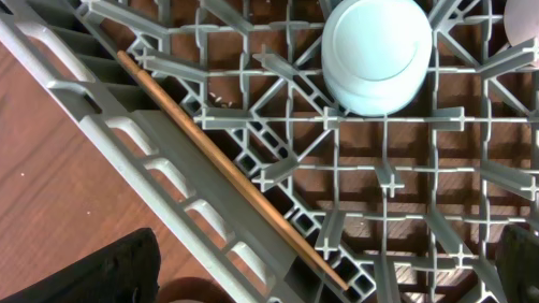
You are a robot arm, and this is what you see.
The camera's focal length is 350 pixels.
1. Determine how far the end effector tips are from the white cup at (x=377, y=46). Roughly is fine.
The white cup at (x=377, y=46) sits 5 in from the gripper's fingertips.
